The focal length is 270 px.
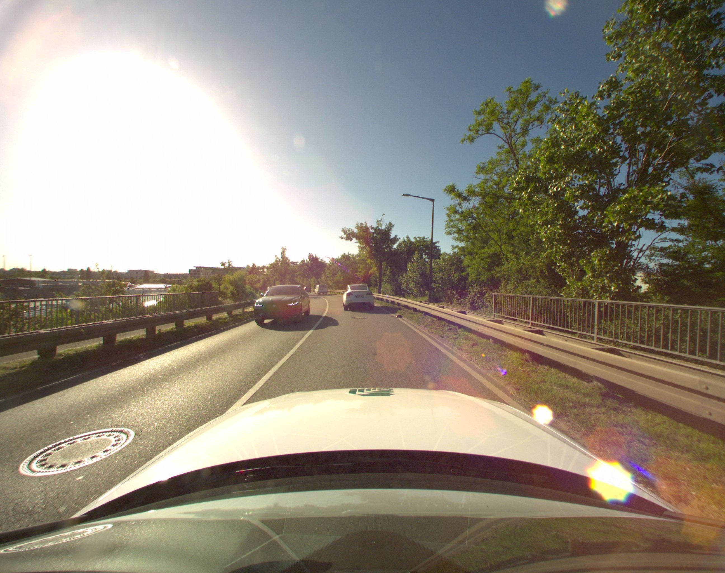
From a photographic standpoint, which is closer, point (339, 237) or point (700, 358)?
point (700, 358)

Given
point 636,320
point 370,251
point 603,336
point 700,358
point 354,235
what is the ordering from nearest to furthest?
point 700,358, point 636,320, point 603,336, point 370,251, point 354,235

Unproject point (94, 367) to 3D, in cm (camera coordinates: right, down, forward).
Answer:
(-551, 164, 548)

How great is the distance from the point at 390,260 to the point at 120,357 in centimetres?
2216

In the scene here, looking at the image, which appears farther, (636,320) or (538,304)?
(538,304)

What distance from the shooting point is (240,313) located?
548 inches

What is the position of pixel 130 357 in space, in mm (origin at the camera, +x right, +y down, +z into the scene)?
(-5371, 1632, 6144)

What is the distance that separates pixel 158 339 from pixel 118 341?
0.85 meters

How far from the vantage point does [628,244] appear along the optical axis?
22.9 ft

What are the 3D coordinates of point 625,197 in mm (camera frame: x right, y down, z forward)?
(5329, -1784, 5617)

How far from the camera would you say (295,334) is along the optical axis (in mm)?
8737

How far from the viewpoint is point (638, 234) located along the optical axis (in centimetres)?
590

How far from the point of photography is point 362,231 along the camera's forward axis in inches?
1118

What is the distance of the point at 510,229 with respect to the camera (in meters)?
13.9

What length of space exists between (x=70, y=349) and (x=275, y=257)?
54.6 meters

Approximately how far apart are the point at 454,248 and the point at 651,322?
13.1 meters

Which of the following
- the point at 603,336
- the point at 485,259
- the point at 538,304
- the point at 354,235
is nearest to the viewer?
the point at 603,336

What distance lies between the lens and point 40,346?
16.4 feet

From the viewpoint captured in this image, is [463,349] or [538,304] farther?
[538,304]

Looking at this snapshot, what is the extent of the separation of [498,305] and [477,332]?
23.1 ft

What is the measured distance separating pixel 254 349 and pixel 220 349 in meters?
0.90

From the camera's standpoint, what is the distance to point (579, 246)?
7.48m

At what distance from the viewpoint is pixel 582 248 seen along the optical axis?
7.76m
